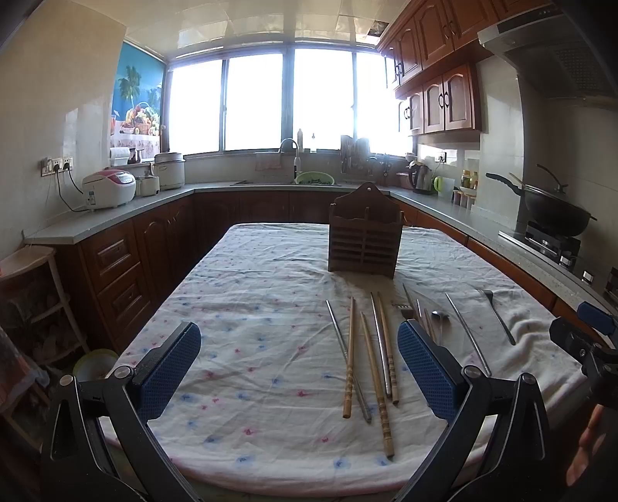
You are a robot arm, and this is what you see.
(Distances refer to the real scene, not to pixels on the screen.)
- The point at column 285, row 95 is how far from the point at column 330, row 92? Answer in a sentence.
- I get 0.45 m.
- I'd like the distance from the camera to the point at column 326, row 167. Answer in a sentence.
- I'd say 2.03 m.
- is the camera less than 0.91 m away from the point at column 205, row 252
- No
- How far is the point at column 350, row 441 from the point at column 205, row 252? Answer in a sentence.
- It comes to 1.81 m.
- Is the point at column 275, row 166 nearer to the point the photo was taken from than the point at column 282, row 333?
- No
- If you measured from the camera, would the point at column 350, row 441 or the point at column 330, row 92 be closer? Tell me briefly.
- Going with the point at column 350, row 441.
